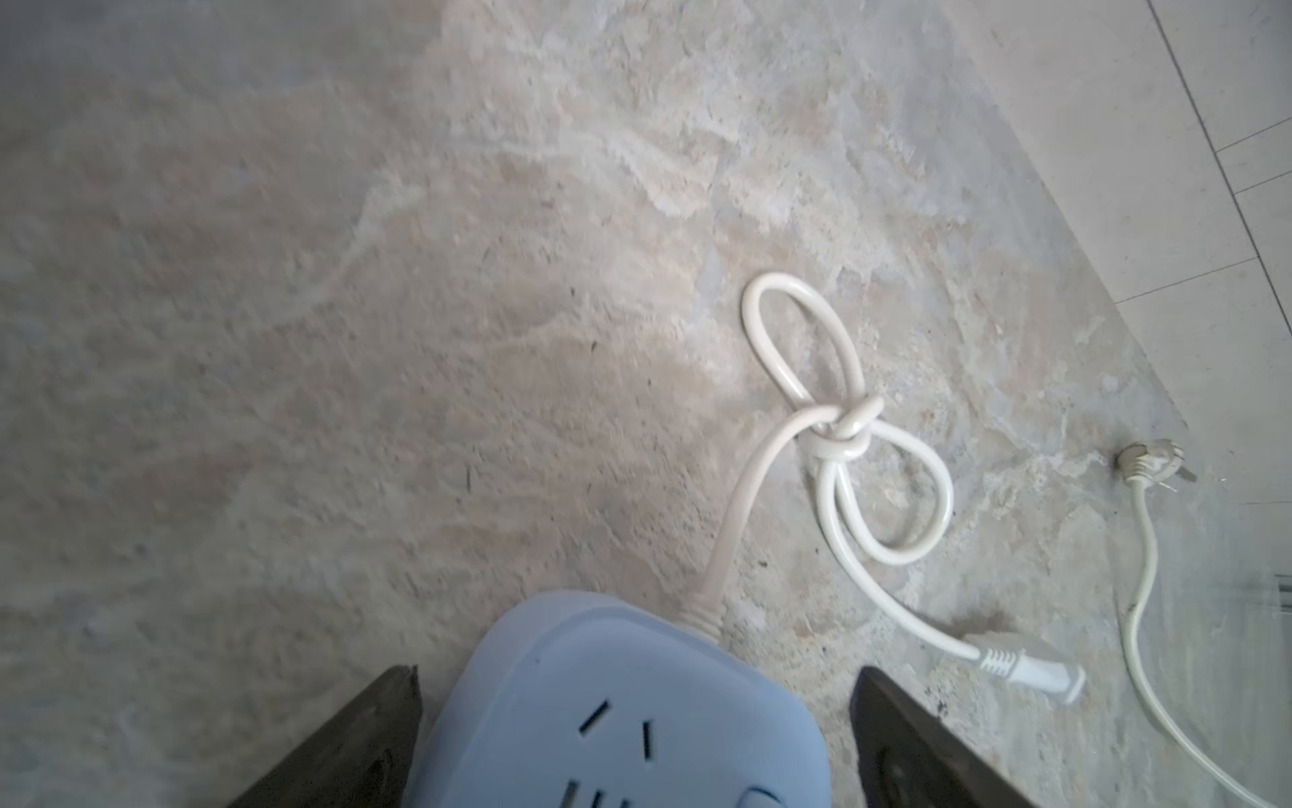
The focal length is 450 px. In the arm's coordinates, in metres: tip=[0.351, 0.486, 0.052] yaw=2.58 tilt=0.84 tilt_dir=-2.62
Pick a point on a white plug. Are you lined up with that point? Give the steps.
White plug: at (1146, 460)
Where the gripper would land if lowered vertically: (629, 687)
Gap right in the image ≈ 0.424 m
Gap up in the image ≈ 0.089 m
Image right, in the arm's axes = (cos(yaw), sin(yaw)) = (cos(2.58), sin(2.58)) = (-0.846, 0.533)
Image up, in the arm's axes = (-sin(yaw), cos(yaw)) = (-0.533, -0.846)
Move = gap right · image right + gap up · image up = 0.424 · (-0.846, 0.533) + 0.089 · (-0.533, -0.846) = (-0.406, 0.151) m
New position = tip + move = (0.351, 0.486) + (-0.406, 0.151) = (-0.055, 0.637) m
Length of the move = √((-0.406)² + 0.151²) = 0.433 m
Lined up (within 0.02 m)? 0.433 ≥ 0.02, so no
